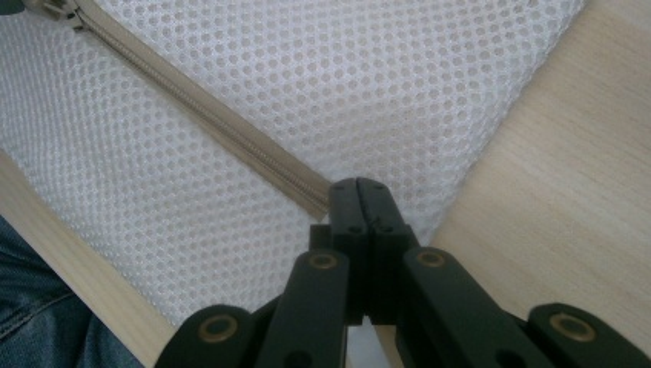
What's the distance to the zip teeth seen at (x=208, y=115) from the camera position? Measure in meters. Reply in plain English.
Roughly 0.121 metres.
